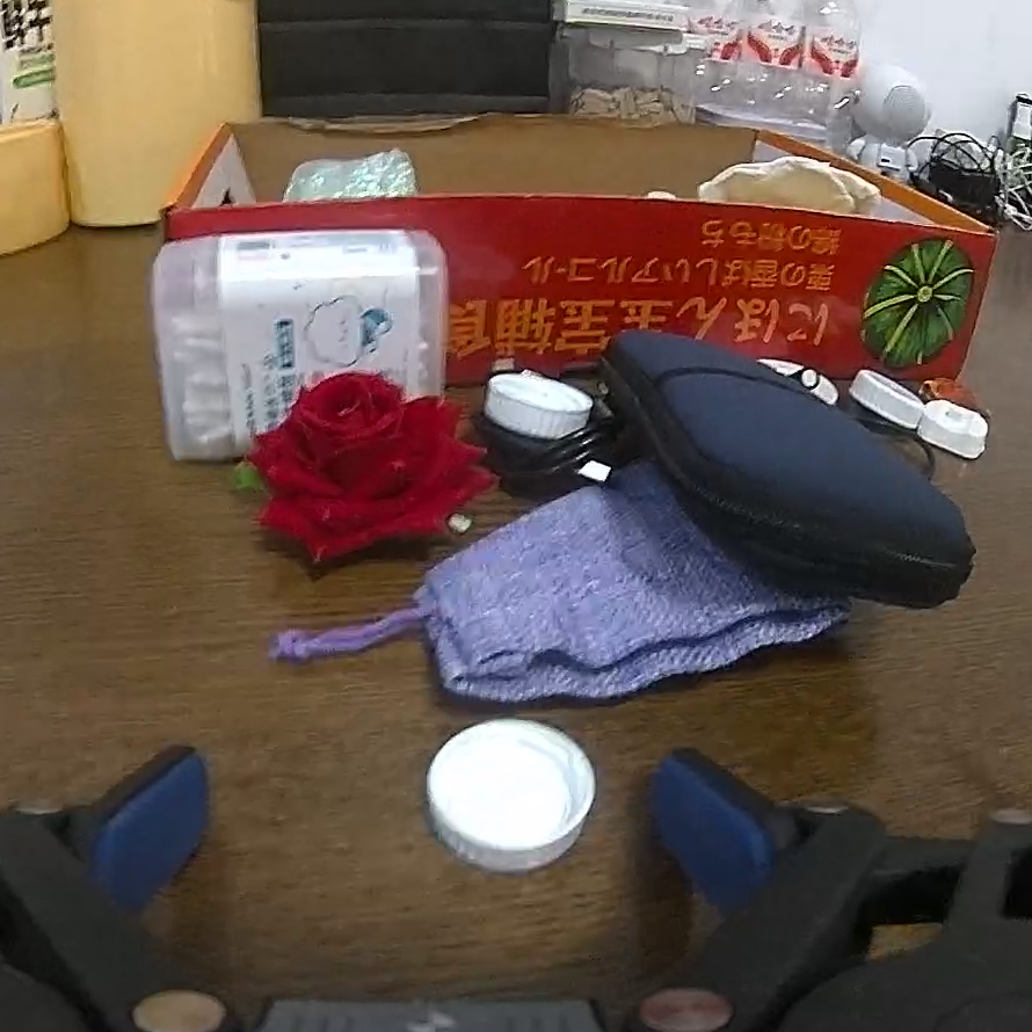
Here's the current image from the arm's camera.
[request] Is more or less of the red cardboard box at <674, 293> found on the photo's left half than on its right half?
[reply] less
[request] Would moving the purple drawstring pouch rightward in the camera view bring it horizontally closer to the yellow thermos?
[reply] no
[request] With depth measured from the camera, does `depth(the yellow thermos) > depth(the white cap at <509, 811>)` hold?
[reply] yes
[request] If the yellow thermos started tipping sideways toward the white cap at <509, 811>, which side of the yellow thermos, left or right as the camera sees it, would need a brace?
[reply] right
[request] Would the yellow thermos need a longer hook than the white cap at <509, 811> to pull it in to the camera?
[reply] yes
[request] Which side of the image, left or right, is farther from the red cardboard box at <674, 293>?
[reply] left
